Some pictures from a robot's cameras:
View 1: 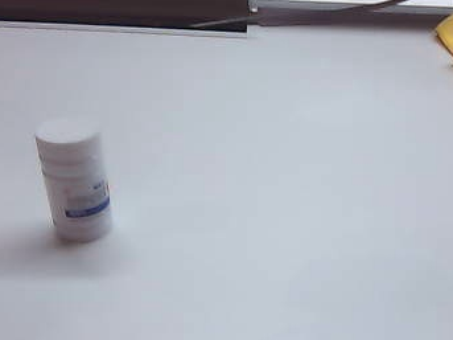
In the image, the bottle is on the left.
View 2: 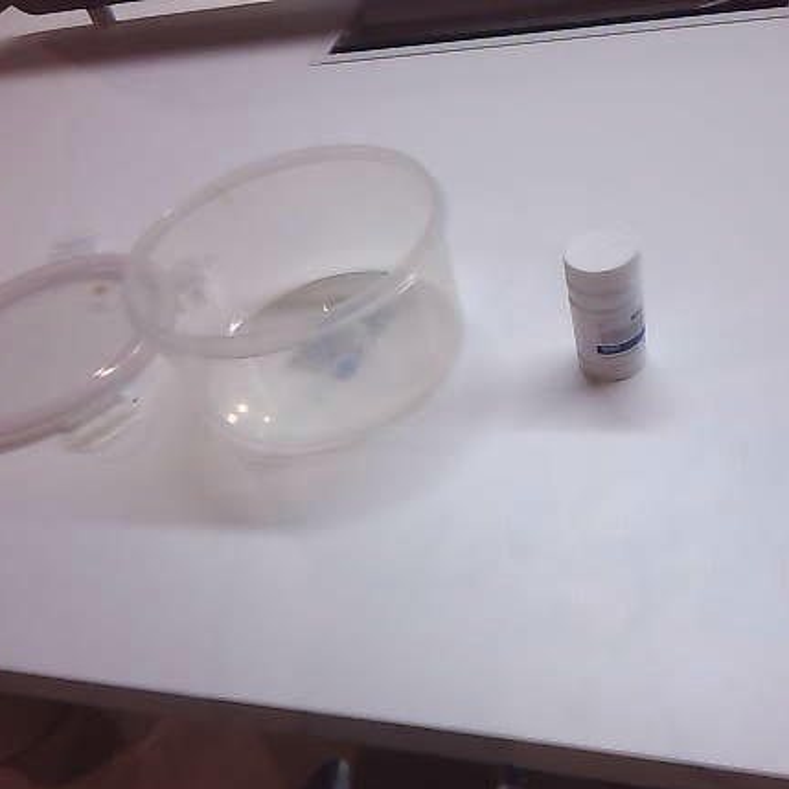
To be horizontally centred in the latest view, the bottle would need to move left.
